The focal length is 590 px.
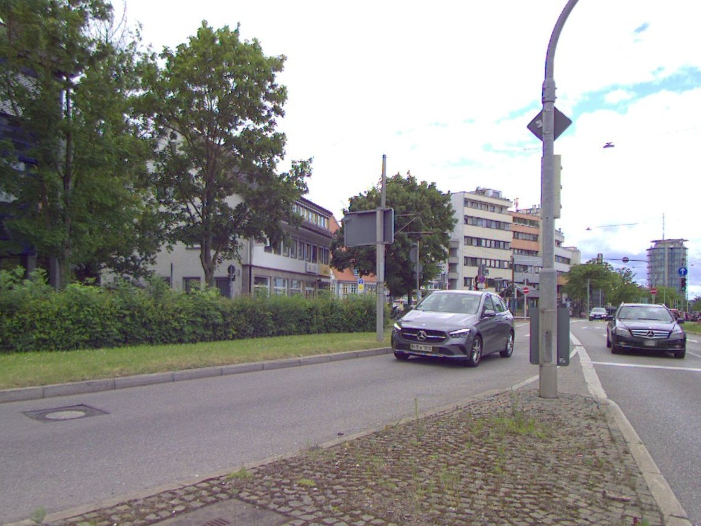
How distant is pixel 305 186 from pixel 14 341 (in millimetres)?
19416

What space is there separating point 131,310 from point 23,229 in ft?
24.0

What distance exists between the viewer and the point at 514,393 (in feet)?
25.7

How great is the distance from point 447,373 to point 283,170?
20065 mm

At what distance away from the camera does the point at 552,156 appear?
333 inches

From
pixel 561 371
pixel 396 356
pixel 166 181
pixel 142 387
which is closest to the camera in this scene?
pixel 142 387

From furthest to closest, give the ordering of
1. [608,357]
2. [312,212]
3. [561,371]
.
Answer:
[312,212] > [608,357] > [561,371]

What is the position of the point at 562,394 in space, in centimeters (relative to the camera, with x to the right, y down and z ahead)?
(275, 166, 805)

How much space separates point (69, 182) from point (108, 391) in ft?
54.1

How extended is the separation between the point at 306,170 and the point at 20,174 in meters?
14.4

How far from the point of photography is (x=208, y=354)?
395 inches

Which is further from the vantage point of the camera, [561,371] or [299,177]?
[299,177]

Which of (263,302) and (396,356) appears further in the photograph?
(263,302)

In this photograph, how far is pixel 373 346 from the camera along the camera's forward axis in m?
13.8

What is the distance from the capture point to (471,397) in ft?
24.9

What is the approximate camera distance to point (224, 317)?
57.6 ft

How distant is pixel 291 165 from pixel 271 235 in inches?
165

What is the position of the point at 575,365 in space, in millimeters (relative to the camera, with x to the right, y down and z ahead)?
(4576, 2034, 12661)

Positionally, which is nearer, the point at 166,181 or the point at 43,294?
the point at 43,294

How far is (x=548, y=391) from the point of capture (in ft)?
26.7

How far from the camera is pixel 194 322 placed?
1630cm

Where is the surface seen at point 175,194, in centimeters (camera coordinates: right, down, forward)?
(-940, -354, 3122)

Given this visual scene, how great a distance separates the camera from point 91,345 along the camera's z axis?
11.7m
